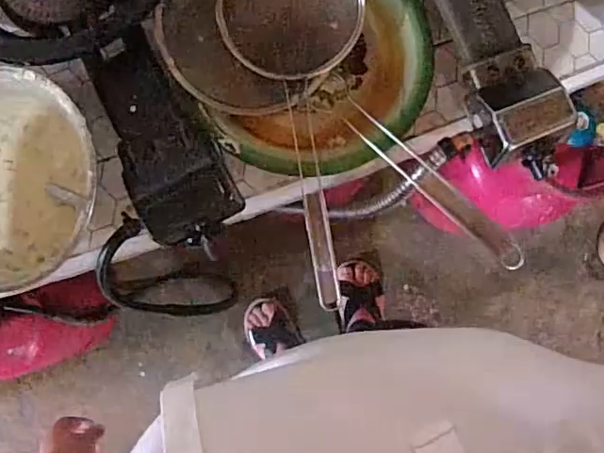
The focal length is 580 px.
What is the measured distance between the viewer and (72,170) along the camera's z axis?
0.594 metres

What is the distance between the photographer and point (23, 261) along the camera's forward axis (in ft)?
1.934

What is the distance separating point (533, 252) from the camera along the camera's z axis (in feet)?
4.453

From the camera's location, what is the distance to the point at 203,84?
23.92 inches

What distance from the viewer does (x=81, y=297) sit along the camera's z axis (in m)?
0.962

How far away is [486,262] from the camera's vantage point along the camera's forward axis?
1383 mm

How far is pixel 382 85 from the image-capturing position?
0.651m

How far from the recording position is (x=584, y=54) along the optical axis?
67.2 cm

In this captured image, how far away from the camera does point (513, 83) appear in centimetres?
58.7
